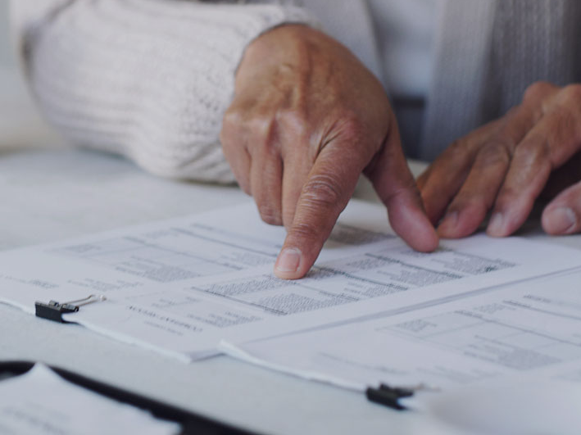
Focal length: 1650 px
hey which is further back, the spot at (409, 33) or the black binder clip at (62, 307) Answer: The spot at (409, 33).
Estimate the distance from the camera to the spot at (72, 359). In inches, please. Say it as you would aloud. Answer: Thirty-four inches.
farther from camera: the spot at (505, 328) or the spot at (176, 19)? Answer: The spot at (176, 19).
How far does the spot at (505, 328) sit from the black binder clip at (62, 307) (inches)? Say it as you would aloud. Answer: Ten inches.
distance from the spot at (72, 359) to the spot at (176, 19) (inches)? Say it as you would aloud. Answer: Seventeen inches.
